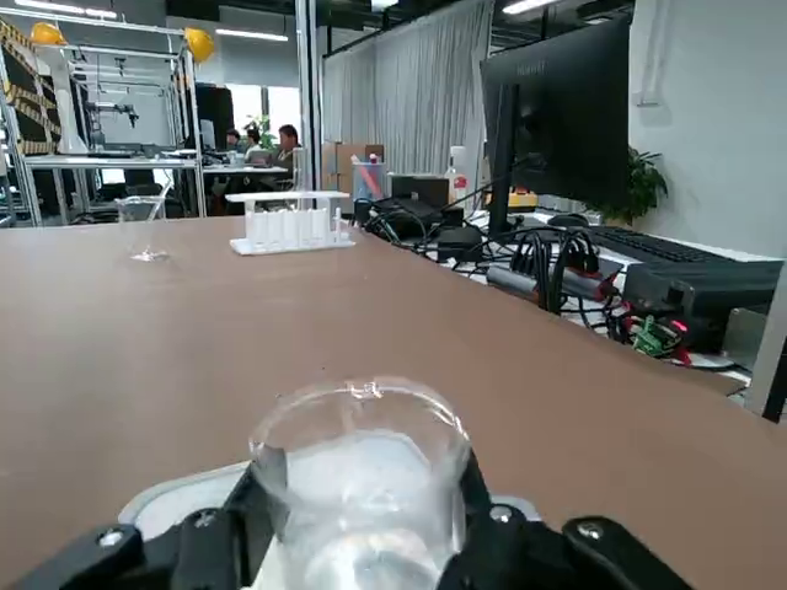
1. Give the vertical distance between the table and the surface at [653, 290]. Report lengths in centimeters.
2.7 cm
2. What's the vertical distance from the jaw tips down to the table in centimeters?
9.0 cm
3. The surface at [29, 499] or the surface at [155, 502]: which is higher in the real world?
The surface at [155, 502]
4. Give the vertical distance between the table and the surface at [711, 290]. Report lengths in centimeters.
4.7 cm
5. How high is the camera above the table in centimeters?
19.0 cm
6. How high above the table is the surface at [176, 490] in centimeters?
4.0 cm
